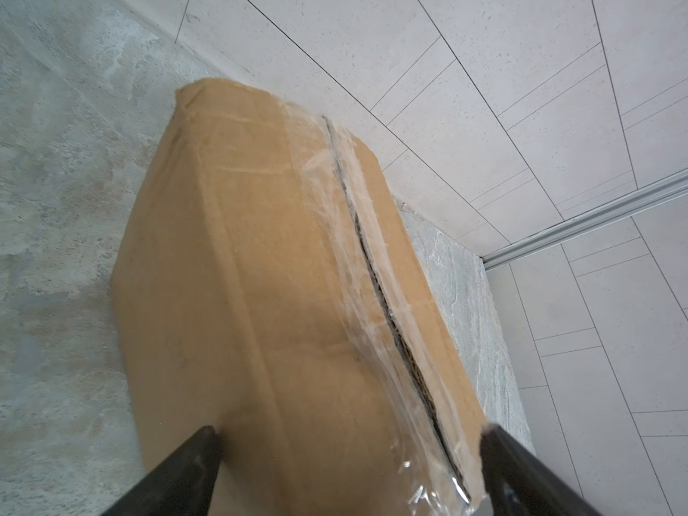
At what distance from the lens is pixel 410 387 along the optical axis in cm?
11.2

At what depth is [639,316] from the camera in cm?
56.6

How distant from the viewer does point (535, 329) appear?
0.692 meters

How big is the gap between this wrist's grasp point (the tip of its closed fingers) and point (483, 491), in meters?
0.058

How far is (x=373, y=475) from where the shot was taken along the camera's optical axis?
8.9 cm

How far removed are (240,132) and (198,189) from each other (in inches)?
1.23

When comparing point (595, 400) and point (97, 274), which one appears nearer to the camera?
point (97, 274)

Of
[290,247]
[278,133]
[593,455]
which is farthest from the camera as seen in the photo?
[593,455]

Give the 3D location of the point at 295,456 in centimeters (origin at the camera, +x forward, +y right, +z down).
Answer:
(7.9, -1.4, 5.3)

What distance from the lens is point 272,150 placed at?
12.3 centimetres

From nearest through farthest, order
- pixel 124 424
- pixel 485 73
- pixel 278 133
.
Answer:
pixel 278 133, pixel 124 424, pixel 485 73

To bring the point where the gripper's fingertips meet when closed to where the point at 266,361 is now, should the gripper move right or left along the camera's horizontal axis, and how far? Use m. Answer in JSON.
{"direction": "left", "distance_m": 0.024}

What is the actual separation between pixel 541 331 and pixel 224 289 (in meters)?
0.801

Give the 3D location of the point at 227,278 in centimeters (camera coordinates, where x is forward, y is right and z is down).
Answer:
(9.2, -3.7, 0.6)

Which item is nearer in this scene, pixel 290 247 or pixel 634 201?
pixel 290 247

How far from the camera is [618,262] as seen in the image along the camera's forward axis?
61.5cm

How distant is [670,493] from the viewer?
1.544ft

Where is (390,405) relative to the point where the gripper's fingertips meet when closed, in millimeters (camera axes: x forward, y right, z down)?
(12, 16, -5)

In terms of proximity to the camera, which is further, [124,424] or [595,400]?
[595,400]

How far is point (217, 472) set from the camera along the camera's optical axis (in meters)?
0.089

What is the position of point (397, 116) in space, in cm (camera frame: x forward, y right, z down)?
(44.8, 8.1, -19.9)

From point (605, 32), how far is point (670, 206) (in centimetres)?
43.4

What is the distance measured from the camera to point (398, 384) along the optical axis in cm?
10.9

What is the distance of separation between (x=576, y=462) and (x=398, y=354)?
0.740 m

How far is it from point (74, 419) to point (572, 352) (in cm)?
82.3

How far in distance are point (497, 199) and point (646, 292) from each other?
340 millimetres

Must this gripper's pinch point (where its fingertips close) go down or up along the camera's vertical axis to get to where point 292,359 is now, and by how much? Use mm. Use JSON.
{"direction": "up", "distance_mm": 26}
